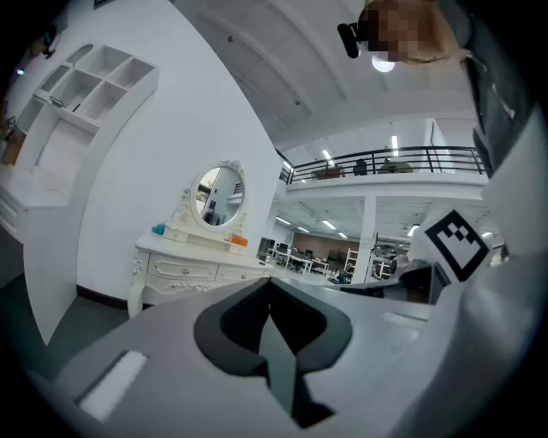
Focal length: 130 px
Between the surface at <276, 286> and the surface at <354, 110>, the one lying at greater depth is the surface at <354, 110>.
The camera sees the surface at <369, 117> at a depth of 2.82 m.
The extra depth of the surface at <259, 187> over the surface at <214, 133> is 0.41 m.
Comparing how far the surface at <368, 116> and the surface at <308, 156> are from the camera, the farther is the surface at <308, 156>.
The distance of the surface at <276, 286> from the surface at <354, 110> is about 5.16 m.
A string stretched from the surface at <369, 117> to the surface at <308, 156> would measure 2.77 m.
